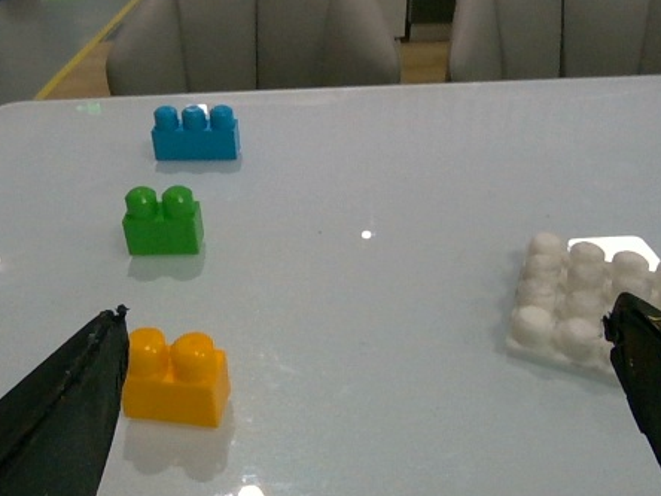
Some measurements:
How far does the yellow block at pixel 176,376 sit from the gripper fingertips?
about 29.5 centimetres

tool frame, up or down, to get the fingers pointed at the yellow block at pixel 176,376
down

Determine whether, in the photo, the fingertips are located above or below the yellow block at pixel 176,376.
above

